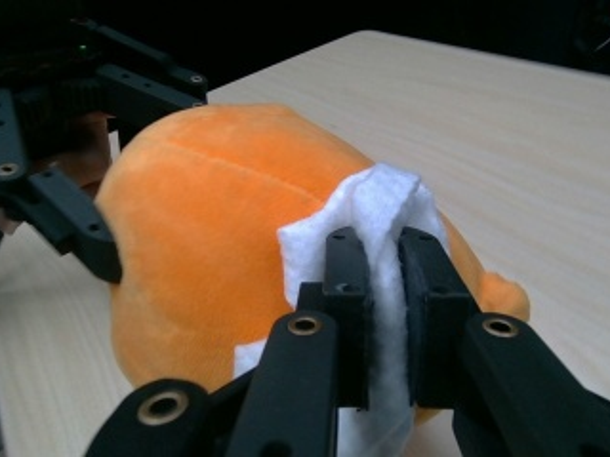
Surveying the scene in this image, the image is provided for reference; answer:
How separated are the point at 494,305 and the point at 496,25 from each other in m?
1.648

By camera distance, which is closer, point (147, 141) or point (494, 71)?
point (147, 141)

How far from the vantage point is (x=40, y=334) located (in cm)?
29.2

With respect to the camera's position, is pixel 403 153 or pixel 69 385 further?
pixel 403 153

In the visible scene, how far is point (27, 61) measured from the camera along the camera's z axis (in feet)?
0.568

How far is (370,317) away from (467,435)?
0.086ft

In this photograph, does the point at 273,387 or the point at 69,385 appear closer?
the point at 273,387

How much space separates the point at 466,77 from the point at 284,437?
0.522m

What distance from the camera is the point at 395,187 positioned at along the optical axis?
0.351 feet

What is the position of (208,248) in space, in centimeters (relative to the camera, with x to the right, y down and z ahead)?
(-2.4, 0.5, 10.4)

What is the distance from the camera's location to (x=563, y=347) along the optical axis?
0.212 meters

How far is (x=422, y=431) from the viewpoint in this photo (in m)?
0.195

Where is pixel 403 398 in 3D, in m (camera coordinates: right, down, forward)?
(0.020, 0.034, 0.082)

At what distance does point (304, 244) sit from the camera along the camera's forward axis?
0.320 ft

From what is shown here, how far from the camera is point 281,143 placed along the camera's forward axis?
12.4cm

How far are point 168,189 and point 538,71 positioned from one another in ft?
1.648

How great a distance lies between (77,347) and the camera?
27.7cm

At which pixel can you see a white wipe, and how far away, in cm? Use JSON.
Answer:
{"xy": [382, 248], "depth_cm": 9.2}
